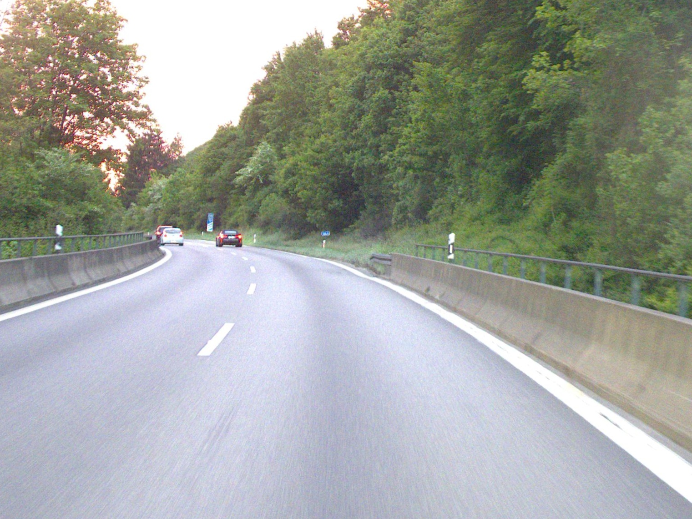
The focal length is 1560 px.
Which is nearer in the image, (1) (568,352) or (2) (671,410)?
(2) (671,410)

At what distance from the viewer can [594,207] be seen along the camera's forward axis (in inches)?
2215

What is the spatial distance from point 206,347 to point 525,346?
159 inches

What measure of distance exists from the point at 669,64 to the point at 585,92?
38.2 feet

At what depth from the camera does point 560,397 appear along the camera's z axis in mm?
14237

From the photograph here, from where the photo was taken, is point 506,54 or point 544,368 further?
point 506,54

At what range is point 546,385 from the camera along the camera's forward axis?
50.0ft

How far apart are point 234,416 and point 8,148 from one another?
2559 inches

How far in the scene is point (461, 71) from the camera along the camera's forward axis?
71862 millimetres

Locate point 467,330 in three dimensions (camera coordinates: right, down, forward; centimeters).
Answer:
(182, 105, 2316)

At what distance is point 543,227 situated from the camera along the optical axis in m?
54.8

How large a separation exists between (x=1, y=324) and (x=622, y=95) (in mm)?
28614

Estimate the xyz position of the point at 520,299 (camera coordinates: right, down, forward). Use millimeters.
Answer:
(2637, 597, 23524)

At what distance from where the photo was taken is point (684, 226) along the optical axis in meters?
39.1

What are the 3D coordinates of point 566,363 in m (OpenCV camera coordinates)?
(2.50, 1.17, 17.59)

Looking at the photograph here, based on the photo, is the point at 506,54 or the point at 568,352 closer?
the point at 568,352

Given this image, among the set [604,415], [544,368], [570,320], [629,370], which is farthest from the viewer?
[570,320]

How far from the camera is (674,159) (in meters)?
41.7

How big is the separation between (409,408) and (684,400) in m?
2.47

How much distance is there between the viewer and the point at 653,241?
142 ft

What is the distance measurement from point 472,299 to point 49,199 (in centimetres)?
5217

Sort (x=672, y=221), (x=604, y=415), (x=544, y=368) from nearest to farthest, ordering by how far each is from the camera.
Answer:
1. (x=604, y=415)
2. (x=544, y=368)
3. (x=672, y=221)

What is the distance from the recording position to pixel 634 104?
46.9 meters
